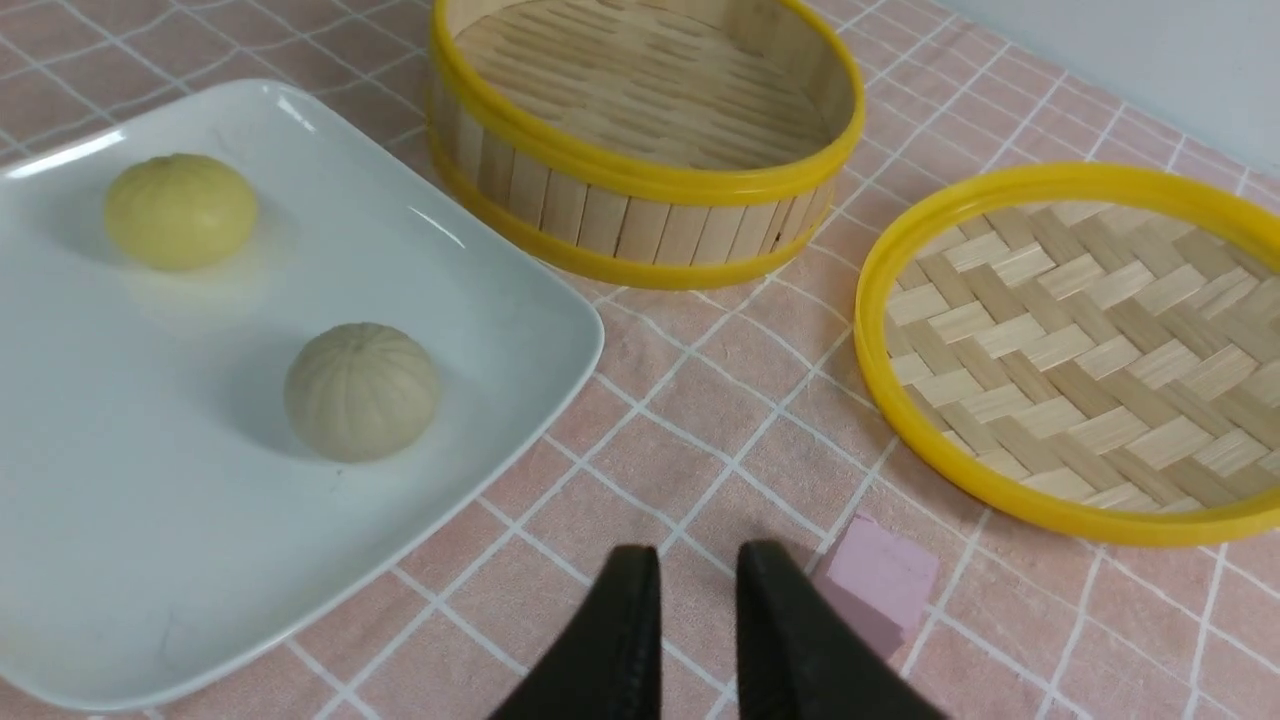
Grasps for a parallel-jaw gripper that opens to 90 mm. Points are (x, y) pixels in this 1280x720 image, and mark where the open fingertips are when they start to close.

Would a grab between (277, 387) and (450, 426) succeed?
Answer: Yes

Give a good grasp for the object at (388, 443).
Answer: [[253, 418], [468, 408]]

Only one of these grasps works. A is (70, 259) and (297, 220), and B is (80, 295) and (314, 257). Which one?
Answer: A

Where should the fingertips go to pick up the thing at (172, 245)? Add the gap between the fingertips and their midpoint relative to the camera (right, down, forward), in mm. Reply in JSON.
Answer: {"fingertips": [[99, 217], [270, 246]], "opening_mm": 67, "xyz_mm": [-197, -60, 380]}

